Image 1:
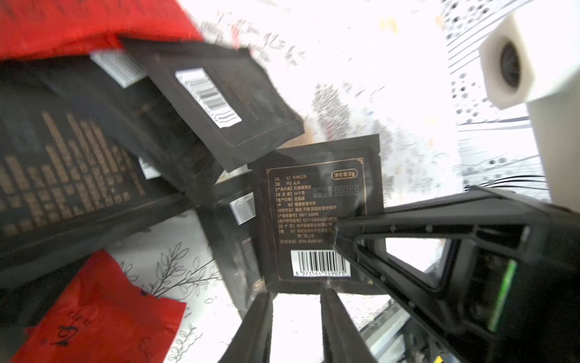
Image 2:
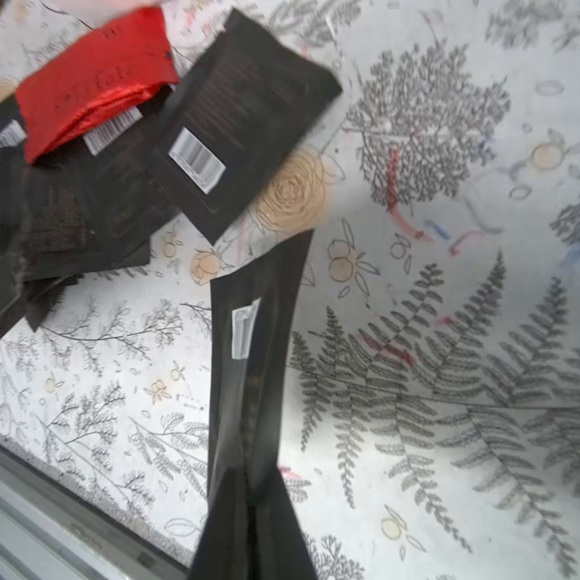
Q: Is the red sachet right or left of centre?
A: left
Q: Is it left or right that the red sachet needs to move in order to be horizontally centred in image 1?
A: right
